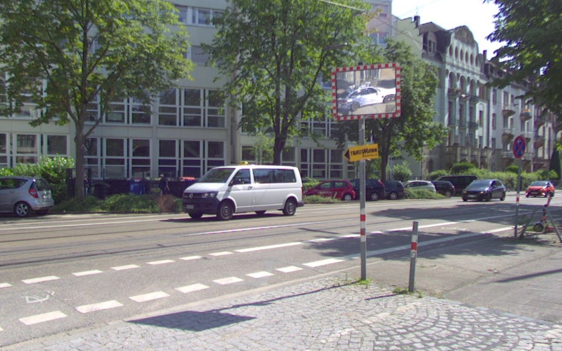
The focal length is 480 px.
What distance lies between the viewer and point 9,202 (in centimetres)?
1710

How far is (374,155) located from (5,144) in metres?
31.3

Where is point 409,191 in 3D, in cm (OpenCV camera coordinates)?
(1086, 135, 4183)

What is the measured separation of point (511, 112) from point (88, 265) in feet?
257

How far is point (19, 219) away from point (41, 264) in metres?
10.7

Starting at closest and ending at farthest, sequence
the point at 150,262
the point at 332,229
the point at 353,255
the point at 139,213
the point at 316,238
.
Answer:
the point at 150,262
the point at 353,255
the point at 316,238
the point at 332,229
the point at 139,213

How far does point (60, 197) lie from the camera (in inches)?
949

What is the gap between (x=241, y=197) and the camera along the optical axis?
16.9 metres

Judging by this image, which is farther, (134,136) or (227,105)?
(227,105)

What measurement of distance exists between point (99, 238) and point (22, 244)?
6.20ft

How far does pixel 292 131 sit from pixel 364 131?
949cm

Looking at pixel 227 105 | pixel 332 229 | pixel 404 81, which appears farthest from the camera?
pixel 227 105

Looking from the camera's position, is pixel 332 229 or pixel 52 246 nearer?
pixel 52 246

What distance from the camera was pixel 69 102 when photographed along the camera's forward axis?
772 inches

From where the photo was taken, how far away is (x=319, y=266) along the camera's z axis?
28.7 ft

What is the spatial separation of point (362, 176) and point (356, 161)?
5.25 ft

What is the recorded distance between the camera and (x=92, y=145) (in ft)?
119

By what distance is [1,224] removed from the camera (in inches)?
626

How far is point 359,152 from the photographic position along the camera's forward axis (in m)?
50.1

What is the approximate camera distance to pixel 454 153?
193 feet

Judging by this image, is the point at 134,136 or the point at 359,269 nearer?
the point at 359,269

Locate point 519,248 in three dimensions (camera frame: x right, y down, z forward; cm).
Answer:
(540, 163, 1141)

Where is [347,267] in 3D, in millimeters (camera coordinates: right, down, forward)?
(1206, 1644, 8877)
